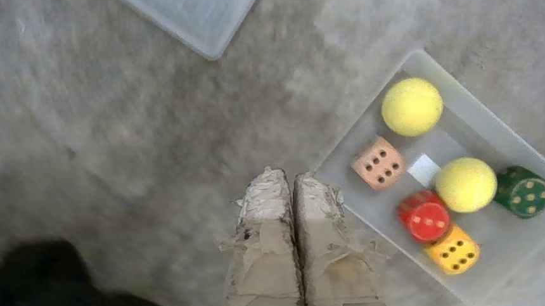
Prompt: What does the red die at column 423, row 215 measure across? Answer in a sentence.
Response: The red die at column 423, row 215 has a width of 5.0 centimetres.

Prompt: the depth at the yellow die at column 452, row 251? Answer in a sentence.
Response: The distance between the lens and the yellow die at column 452, row 251 is 48.2 centimetres.

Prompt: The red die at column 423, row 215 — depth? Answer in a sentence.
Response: From where the picture was taken, the red die at column 423, row 215 is about 47.1 centimetres away.

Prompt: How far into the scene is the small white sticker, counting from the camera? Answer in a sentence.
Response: Relative to the camera, the small white sticker sits at a depth of 50.5 centimetres.

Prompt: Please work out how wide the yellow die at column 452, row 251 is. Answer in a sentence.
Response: Width-wise, the yellow die at column 452, row 251 comes in at 4.8 centimetres.

